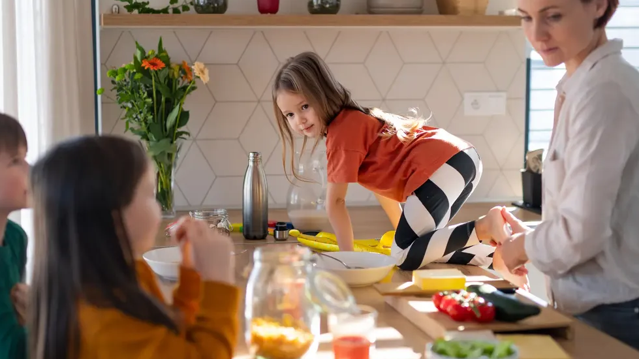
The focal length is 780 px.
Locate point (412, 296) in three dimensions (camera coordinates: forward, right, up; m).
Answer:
(1.52, 0.18, -0.23)

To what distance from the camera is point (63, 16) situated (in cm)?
258

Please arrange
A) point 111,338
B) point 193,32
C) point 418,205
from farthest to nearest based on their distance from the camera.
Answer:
point 193,32
point 418,205
point 111,338

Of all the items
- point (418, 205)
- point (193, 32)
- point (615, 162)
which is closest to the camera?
point (615, 162)

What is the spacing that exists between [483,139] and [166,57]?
1270 millimetres

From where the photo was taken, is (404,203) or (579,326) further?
(404,203)

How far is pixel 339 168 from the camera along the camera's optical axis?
2342 mm

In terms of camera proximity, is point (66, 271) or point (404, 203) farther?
point (404, 203)

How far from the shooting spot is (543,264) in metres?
1.41

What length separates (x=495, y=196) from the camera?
3.13 meters

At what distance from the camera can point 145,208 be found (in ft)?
3.64

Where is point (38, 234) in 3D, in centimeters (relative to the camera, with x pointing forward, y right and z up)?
(107, -39, -8)

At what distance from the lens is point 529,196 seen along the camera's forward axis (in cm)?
279

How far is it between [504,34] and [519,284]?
1.37 meters

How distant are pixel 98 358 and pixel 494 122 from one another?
2348 millimetres

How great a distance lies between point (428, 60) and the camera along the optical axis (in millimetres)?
3050

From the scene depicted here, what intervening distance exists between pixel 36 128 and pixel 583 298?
1533 mm

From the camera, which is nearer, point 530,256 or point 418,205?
point 530,256

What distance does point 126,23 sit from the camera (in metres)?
2.66

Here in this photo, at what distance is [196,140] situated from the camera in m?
2.95

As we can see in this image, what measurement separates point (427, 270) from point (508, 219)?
287 millimetres

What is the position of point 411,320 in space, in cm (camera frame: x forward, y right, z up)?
(137, 16, -25)

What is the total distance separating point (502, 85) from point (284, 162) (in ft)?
3.11
